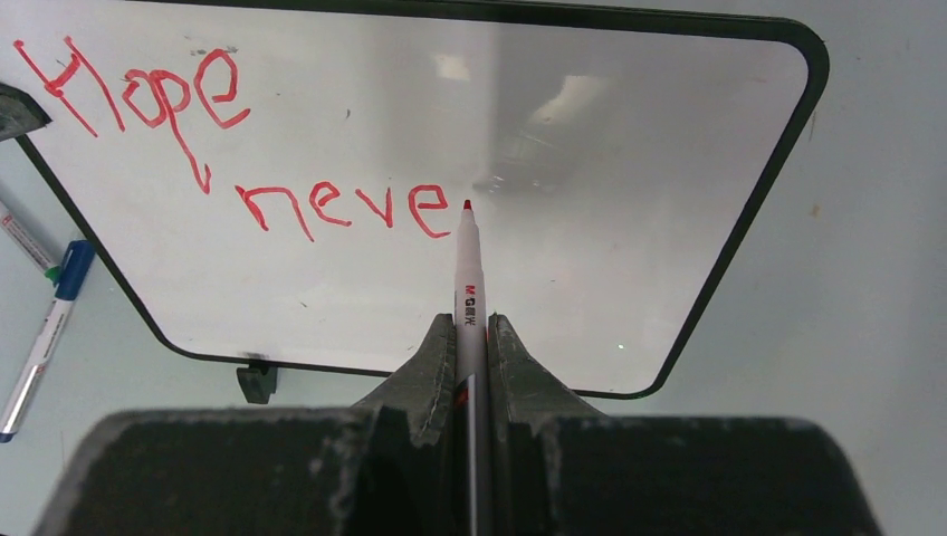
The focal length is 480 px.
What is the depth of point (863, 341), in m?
0.314
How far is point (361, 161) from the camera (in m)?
0.191
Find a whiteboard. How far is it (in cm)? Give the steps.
Position in the image: (270, 144)
Opposite edges: (42, 172), (755, 210)
Size in the image = √((755 - 42)² + (210 - 172)²) = 714 px
True size ≈ 30.2 cm
Depth = focal length × true size / size in the image = 480 × 30.2 / 714 = 20.3 cm
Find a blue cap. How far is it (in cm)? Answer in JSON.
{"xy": [70, 285], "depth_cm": 31.5}
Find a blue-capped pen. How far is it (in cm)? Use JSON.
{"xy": [37, 362], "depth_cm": 31.5}
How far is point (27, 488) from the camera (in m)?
0.316
